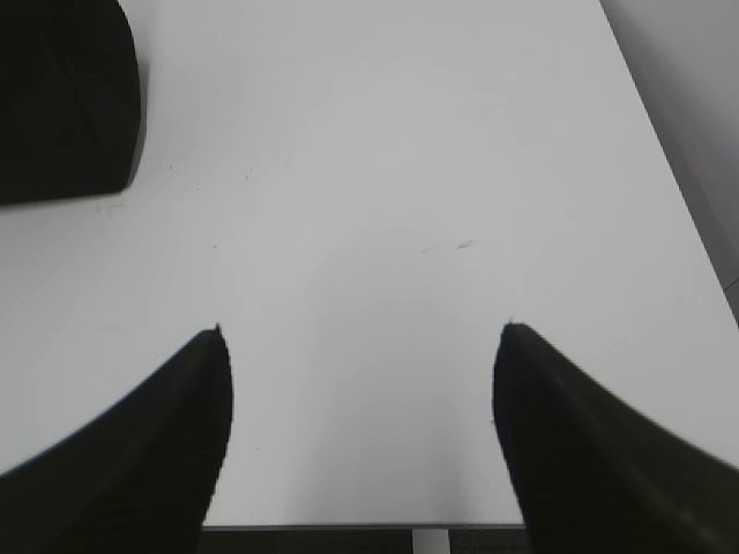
please estimate depth for pixel [203, 226] Answer: 392 mm
please estimate depth for pixel [218, 34] Answer: 510 mm
please estimate depth for pixel [355, 157] Answer: 434 mm
please estimate depth for pixel [140, 411] Answer: 85 mm
please estimate depth for pixel [94, 227] Answer: 389 mm
please estimate depth for pixel [598, 433] Answer: 79 mm
